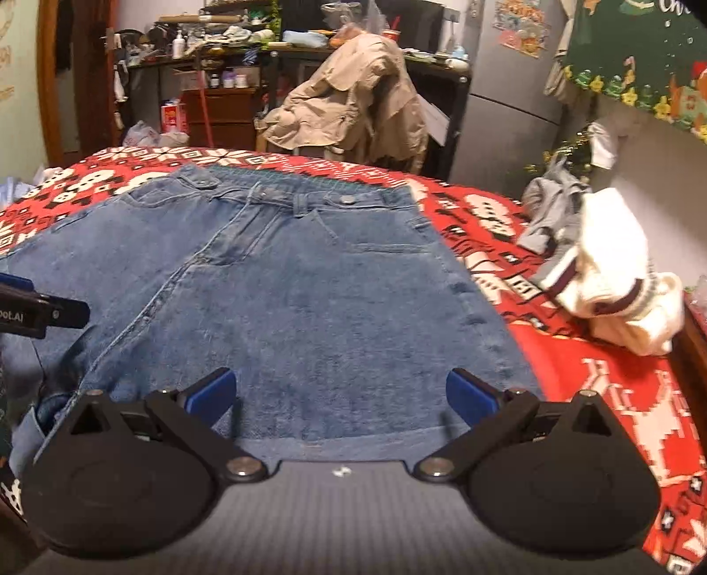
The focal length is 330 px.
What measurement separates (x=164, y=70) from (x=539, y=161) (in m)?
2.62

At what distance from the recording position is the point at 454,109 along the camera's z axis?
1.33m

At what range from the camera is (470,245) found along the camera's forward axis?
1.069ft

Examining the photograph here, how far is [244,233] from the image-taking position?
0.28 m

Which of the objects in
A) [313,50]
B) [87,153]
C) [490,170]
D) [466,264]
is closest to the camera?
[466,264]

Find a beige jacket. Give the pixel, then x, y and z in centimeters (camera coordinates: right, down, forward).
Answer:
(354, 102), at (4.0, -60.0, 91.9)

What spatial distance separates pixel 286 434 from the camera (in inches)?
6.00

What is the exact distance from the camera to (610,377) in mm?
200

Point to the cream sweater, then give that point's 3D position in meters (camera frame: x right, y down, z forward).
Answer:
(619, 283), at (0.230, -0.006, 0.199)

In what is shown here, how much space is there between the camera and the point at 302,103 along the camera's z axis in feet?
3.45

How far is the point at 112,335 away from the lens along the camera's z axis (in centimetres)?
17.9

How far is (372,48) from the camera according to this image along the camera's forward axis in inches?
33.40

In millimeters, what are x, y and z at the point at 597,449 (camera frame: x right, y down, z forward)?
(53, 33, 47)

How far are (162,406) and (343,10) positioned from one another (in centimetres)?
179.8

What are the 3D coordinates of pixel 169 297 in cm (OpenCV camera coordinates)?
(-12.1, 0.5, 20.9)

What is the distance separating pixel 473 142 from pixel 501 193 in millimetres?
312

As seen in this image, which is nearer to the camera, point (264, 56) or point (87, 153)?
point (264, 56)

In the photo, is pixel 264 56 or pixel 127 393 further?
pixel 264 56

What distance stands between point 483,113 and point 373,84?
0.74 metres
